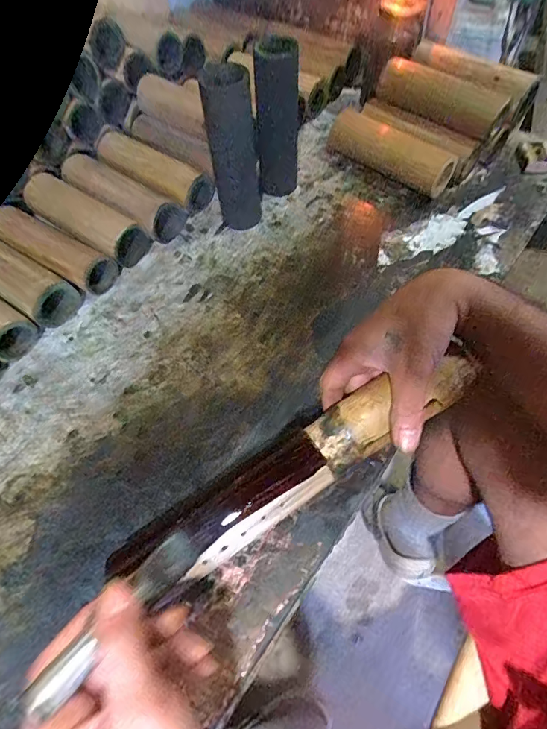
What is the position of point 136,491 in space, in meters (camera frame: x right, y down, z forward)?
(-0.125, 0.116, 0.381)

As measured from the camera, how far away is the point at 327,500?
1.208 ft

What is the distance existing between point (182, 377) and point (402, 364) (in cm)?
23.5

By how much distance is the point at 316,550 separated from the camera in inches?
13.63

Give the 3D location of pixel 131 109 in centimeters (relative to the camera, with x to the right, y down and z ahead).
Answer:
(-20.4, -36.5, 59.9)

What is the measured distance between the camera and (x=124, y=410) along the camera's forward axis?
0.43m

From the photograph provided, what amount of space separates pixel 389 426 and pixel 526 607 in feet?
0.73

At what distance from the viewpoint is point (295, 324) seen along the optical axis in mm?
474

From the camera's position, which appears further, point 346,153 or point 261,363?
point 346,153

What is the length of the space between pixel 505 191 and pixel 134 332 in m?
0.52

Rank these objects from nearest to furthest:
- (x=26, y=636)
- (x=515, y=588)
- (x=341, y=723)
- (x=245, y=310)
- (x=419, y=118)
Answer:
(x=26, y=636) < (x=515, y=588) < (x=245, y=310) < (x=419, y=118) < (x=341, y=723)

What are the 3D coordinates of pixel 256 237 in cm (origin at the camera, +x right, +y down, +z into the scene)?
(-2.2, -16.7, 54.9)

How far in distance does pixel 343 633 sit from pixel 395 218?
28.18 inches

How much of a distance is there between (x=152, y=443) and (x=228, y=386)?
0.09 meters

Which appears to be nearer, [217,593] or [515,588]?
[217,593]

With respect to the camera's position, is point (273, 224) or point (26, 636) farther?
point (273, 224)

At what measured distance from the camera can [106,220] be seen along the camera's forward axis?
0.51 m

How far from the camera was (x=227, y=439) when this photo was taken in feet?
1.33

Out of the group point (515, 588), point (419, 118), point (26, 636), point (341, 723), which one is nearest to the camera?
point (26, 636)

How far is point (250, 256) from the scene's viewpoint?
0.53 metres

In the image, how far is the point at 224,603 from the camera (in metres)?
0.33

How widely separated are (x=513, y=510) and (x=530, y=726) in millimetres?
167

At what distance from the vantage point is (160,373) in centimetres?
44.7
